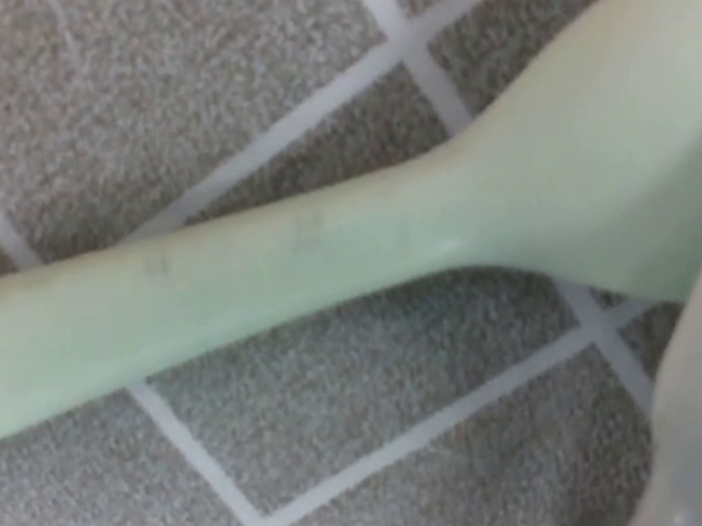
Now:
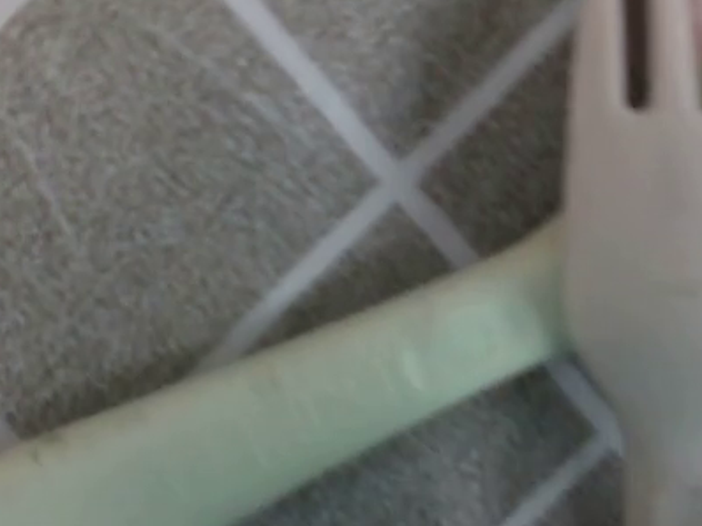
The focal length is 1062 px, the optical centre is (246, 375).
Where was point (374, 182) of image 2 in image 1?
[382, 38]
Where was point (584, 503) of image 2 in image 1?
[554, 391]
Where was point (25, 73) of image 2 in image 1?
out of view
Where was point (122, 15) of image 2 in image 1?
out of view
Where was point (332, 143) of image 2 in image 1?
out of view
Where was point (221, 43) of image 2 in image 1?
out of view
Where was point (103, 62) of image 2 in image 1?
out of view
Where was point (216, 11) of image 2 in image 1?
out of view
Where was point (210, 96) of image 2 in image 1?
out of view
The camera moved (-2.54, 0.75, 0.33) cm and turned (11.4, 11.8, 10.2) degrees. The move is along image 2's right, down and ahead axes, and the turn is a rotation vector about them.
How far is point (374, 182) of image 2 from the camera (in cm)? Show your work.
Same point in image 1: (382, 38)
Lens distortion: small
Corrected for the turn = (382, 38) rotated by (-11.4, -11.8, -10.2) degrees = (121, 261)
Shift in x = 121 - 374 = -253 px
Pixels from centre = 121 - 246 = -125 px
Depth = (focal length * move right - pixels from centre * move ahead) / shift = (1062 * (-2.54) - (-125) * 0.33) / (-253) = (-2697.48 - (-41.25)) / (-253) = -2656.23 / (-253) = 10.5 cm
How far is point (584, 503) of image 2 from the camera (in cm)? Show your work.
Same point in image 1: (554, 391)
Lens distortion: small
Corrected for the turn = (554, 391) rotated by (-11.4, -11.8, -10.2) degrees = (348, 566)
Shift in x = 348 - 584 = -236 px
Pixels from centre = 348 - 246 = 102 px
Depth = (focal length * move right - pixels from centre * move ahead) / shift = (1062 * (-2.54) - 102 * 0.33) / (-236) = (-2697.48 - 33.66) / (-236) = -2731.14 / (-236) = 11.6 cm
